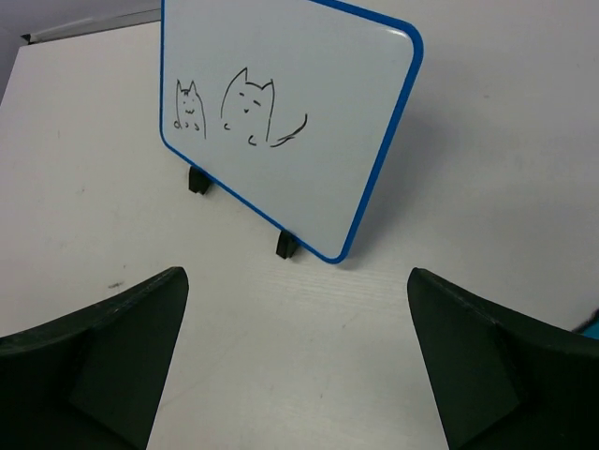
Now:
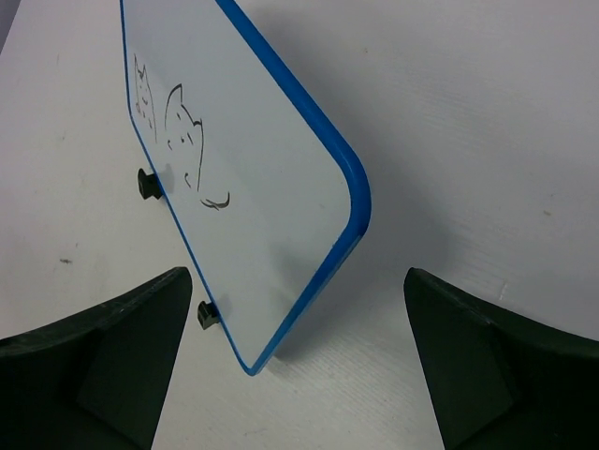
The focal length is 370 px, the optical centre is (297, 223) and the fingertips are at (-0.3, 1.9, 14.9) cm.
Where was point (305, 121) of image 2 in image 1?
[367, 19]
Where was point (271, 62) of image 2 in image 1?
[331, 2]
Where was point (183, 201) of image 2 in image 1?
[247, 163]
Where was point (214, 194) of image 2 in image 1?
[288, 128]
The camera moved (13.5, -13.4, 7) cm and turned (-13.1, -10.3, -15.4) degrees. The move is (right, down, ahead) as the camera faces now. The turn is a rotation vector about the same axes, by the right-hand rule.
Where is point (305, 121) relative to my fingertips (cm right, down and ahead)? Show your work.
Same point in image 1: (367, 19)
Lens distortion: small
Without the rotation = (367, 19) rotated by (13.1, 10.3, 15.4) degrees = (538, -86)
Shift in x = 538 - 305 = 233 px
Pixels from centre = 538 - 297 = 241 px
Depth = (focal length * move right - pixels from centre * move ahead) / shift = (370 * 13.5 - 241 * 7) / 233 = (4995 - 1687) / 233 = 3308 / 233 = 14.2 cm
Right of the camera = (x - centre x) * depth / focal length = (305 - 297) * 14.2 / 370 = 0.3 cm
Down from the camera = (y - centre y) * depth / focal length = (121 - 223) * 14.2 / 370 = -3.9 cm
Offset = (right, down, depth) - fingertips = (0.3, -3.9, 14.2) - (-0.3, 1.9, 14.9) = (0.6, -5.8, -0.7) cm
If I closed now, would that point be between the fingertips? no
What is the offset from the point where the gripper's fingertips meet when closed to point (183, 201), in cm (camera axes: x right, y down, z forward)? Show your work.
Same point in image 1: (247, 163)
Lens distortion: small
Without the rotation = (247, 163) rotated by (13.1, 10.3, 15.4) degrees = (343, 69)
Shift in x = 343 - 183 = 160 px
Pixels from centre = 343 - 297 = 46 px
Depth = (focal length * move right - pixels from centre * move ahead) / shift = (370 * 13.5 - 46 * 7) / 160 = (4995 - 322) / 160 = 4673 / 160 = 29.2 cm
Right of the camera = (x - centre x) * depth / focal length = (183 - 297) * 29.2 / 370 = -9.0 cm
Down from the camera = (y - centre y) * depth / focal length = (201 - 223) * 29.2 / 370 = -1.7 cm
Offset = (right, down, depth) - fingertips = (-9.0, -1.7, 29.2) - (-0.3, 1.9, 14.9) = (-8.7, -3.6, 14.3) cm
If I closed now, would that point be between the fingertips? no
